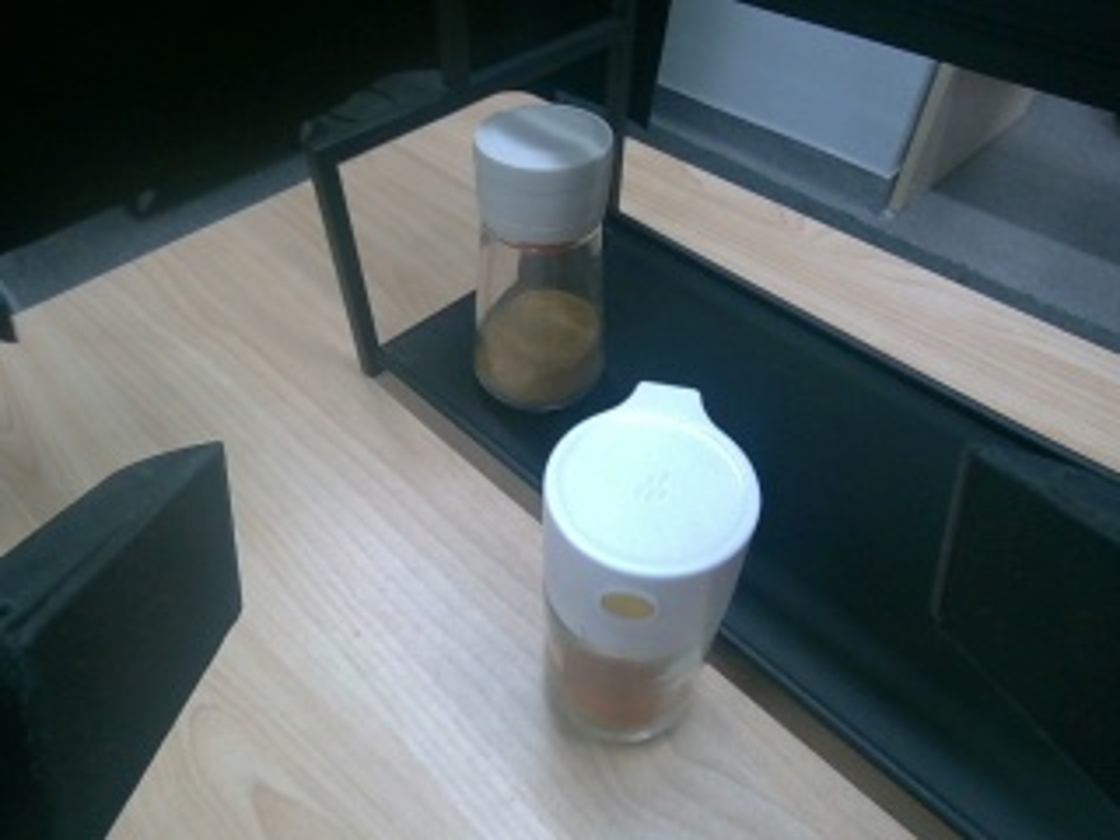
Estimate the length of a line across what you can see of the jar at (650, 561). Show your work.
Physical size ~ 6.1 cm
Edge pixels: (544, 561), (743, 561)
Apparent size = 743 - 544 = 199 px
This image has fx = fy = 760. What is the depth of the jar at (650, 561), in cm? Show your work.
Distance from the camera = focal length * physical size / apparent size = 760 * 6.1 / 199 = 23.3 cm
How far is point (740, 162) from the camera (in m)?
1.885
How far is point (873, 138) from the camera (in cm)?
166.8
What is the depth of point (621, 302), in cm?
49.3
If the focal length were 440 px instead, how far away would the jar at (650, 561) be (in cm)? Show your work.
Distance from the camera = focal length * physical size / apparent size = 440 * 6.1 / 199 = 13.5 cm
